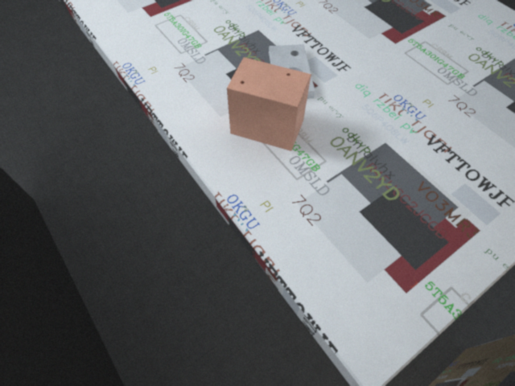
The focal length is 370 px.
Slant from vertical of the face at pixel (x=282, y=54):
90 degrees
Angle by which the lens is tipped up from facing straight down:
31 degrees
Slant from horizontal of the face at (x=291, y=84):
0 degrees
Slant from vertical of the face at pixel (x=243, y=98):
0 degrees
